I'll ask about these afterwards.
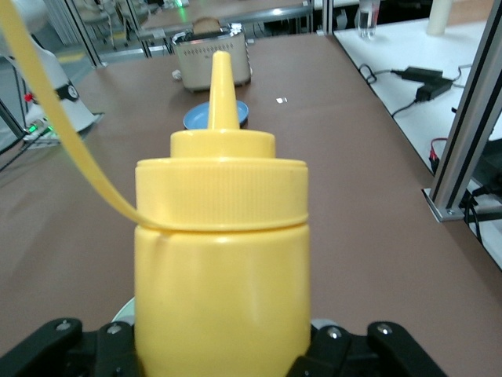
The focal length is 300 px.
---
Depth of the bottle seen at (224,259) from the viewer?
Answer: approx. 7.9 cm
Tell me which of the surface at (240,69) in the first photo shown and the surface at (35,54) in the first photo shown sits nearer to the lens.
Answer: the surface at (35,54) in the first photo shown
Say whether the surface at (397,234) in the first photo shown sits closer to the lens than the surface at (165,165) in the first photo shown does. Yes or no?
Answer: no
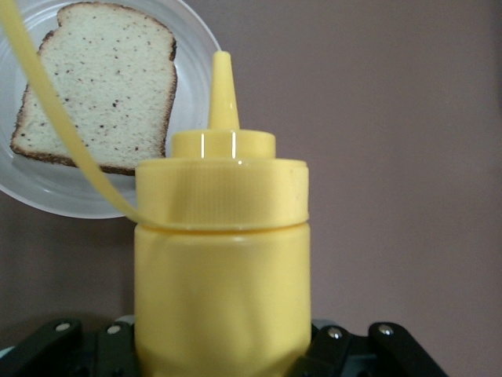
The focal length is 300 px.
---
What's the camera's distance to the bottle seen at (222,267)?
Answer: approx. 8.1 cm
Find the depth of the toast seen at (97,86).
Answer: approx. 23.4 cm
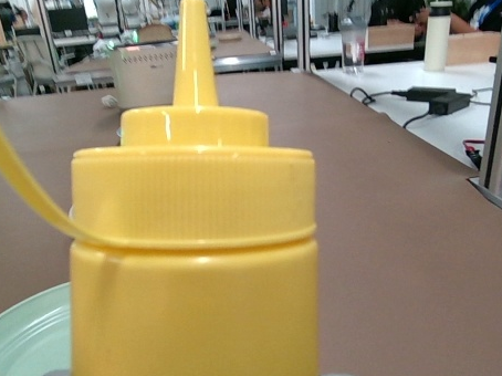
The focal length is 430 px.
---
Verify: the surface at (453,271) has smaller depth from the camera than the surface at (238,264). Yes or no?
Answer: no
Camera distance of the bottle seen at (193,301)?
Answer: approx. 7.8 cm
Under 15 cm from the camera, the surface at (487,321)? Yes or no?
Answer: no
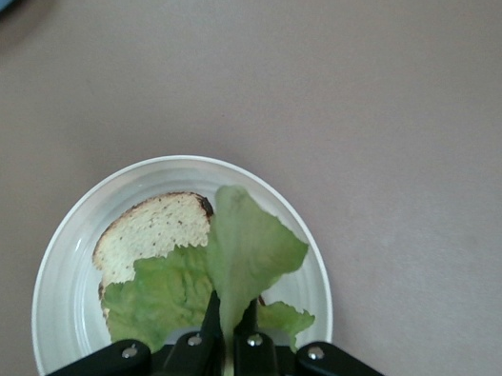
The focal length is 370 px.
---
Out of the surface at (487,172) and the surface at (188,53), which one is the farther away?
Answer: the surface at (188,53)
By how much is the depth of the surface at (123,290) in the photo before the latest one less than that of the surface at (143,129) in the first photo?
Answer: 88.1 cm
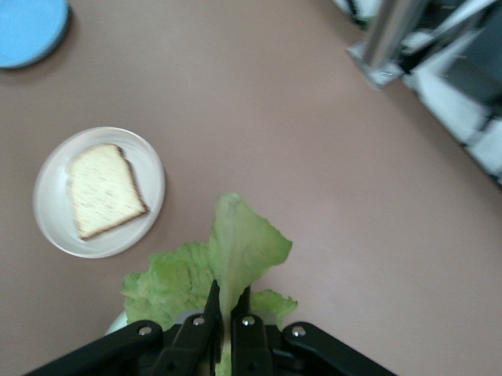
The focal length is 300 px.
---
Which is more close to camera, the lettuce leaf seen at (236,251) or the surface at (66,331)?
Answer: the lettuce leaf seen at (236,251)
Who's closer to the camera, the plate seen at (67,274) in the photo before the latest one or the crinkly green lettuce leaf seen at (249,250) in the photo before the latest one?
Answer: the crinkly green lettuce leaf
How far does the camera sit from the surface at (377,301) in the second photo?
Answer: approx. 30.0 cm
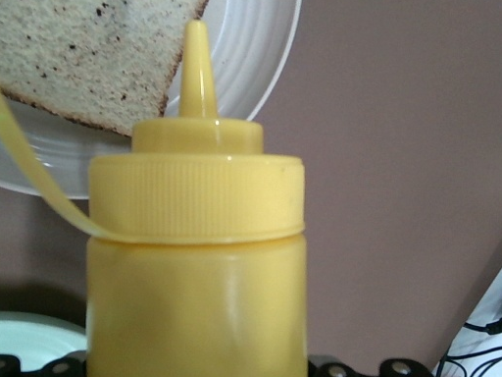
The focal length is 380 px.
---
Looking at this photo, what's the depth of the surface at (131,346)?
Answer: approx. 8.2 cm
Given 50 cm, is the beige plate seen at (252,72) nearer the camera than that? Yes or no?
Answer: yes
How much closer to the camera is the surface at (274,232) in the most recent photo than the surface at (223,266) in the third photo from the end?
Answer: 6.0 cm
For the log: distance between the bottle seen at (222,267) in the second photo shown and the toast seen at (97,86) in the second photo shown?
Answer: approx. 21.6 cm
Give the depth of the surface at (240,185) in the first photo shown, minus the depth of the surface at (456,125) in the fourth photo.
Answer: -16.4 cm
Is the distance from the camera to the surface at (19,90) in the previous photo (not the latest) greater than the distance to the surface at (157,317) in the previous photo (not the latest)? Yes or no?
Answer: yes
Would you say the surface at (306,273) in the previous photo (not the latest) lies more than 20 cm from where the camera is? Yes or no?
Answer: yes
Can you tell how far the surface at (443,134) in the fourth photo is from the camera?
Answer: approx. 24.6 cm
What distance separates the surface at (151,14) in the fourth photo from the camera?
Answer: approx. 29.9 cm
